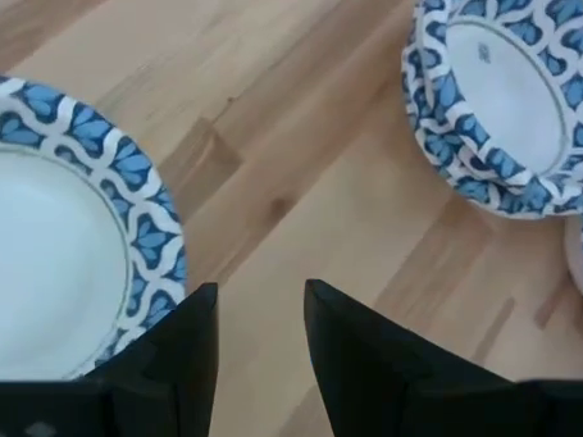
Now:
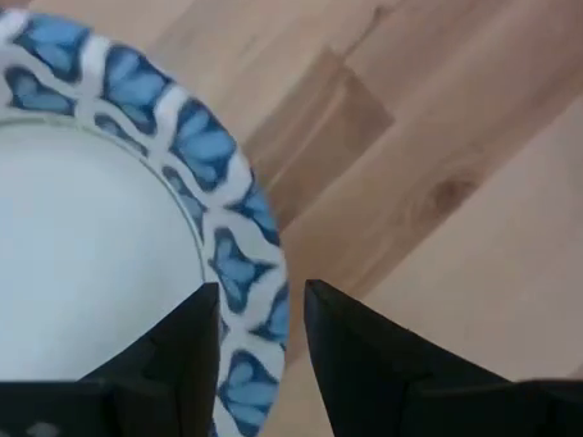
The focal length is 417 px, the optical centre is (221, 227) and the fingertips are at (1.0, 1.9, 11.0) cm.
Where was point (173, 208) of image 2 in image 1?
[103, 212]
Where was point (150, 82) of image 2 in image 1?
[101, 125]
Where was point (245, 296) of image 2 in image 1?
[159, 255]
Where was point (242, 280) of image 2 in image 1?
[156, 245]
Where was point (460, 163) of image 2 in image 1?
[283, 188]
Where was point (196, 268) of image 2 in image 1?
[120, 251]
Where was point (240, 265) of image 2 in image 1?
[155, 235]
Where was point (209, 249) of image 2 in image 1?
[132, 233]
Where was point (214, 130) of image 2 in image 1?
[138, 154]
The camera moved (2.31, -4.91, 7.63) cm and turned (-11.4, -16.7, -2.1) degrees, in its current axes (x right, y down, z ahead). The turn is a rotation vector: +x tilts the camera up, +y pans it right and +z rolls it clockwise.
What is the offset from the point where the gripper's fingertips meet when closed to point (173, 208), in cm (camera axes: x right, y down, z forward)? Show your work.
In image 1: (103, 212)
Lens distortion: small
Without the rotation = (103, 212) rotated by (11.4, 16.7, 2.1) degrees = (229, 127)
Disparity in y = 127 − 208 = -81 px
Pixels from centre = 127 − 227 = -100 px
Depth = (focal length × move down − pixels from centre × move ahead) / disparity = (417 × (-4.91) − (-100) × 7.63) / (-81) = (-2047.47 − (-763)) / (-81) = -1284.47 / (-81) = 15.9 cm
Right of the camera = (x − centre x) × depth / focal length = (173 − 221) × 15.9 / 417 = -1.8 cm
Down from the camera = (y − centre y) × depth / focal length = (208 − 227) × 15.9 / 417 = -0.7 cm
From the fingertips = (right, down, depth) − fingertips = (-1.8, -0.7, 15.9) − (1.0, 1.9, 11.0) = (-2.8, -2.6, 4.9) cm
Would the fingertips close on that exact spot? no
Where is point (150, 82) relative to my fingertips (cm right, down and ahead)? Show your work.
In image 1: (101, 125)
Lens distortion: small
Without the rotation = (101, 125) rotated by (11.4, 16.7, 2.1) degrees = (228, 35)
Disparity in x = 228 − 150 = 78 px
Pixels from centre = 228 − 221 = 7 px
Depth = (focal length × move right − pixels from centre × move ahead) / disparity = (417 × 2.31 − 7 × 7.63) / 78 = (963.27 − 53.41) / 78 = 909.86 / 78 = 11.7 cm
Right of the camera = (x − centre x) × depth / focal length = (150 − 221) × 11.7 / 417 = -2.0 cm
Down from the camera = (y − centre y) × depth / focal length = (82 − 227) × 11.7 / 417 = -4.1 cm
From the fingertips = (right, down, depth) − fingertips = (-2.0, -4.1, 11.7) − (1.0, 1.9, 11.0) = (-3.0, -6.0, 0.7) cm
Would the fingertips close on that exact spot? no
